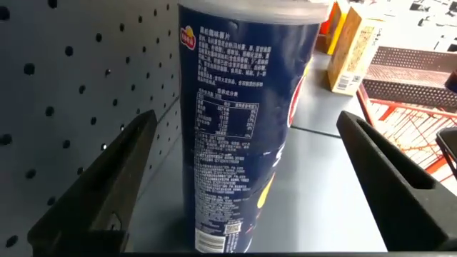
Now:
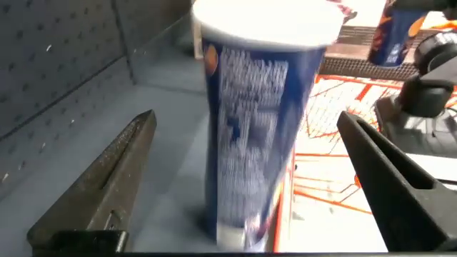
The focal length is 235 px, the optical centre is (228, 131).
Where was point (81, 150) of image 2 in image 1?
[163, 200]
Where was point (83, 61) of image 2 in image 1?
[168, 87]
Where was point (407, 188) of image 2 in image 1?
on the gripper
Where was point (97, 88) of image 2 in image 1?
[173, 117]
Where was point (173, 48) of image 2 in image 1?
hidden
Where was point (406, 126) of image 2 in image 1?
out of view
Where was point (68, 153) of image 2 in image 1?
[149, 203]
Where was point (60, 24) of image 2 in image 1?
[158, 44]
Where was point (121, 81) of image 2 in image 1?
hidden
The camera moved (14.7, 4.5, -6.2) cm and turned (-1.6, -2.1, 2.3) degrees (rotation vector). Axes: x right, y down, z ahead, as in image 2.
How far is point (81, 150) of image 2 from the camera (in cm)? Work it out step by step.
Same point in image 1: (163, 200)
Lens distortion: small
With the camera's turn undone = (163, 200) rotated by (1.6, 2.1, -2.3) degrees = (175, 195)
Parallax in x = 175 - 81 = 94 px
Pixels from centre = 175 - 228 = -53 px
Depth = (focal length * move right - pixels from centre * move ahead) / parallax = (235 * 14.7 - (-53) * (-6.2)) / 94 = (3454.5 - 328.6) / 94 = 3125.9 / 94 = 33.3 cm
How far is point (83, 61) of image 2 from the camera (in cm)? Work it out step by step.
Same point in image 1: (168, 87)
Lens distortion: small
With the camera's turn undone = (168, 87) rotated by (1.6, 2.1, -2.3) degrees = (175, 83)
Parallax in x = 175 - 83 = 92 px
Pixels from centre = 175 - 228 = -53 px
Depth = (focal length * move right - pixels from centre * move ahead) / parallax = (235 * 14.7 - (-53) * (-6.2)) / 92 = (3454.5 - 328.6) / 92 = 3125.9 / 92 = 34.0 cm
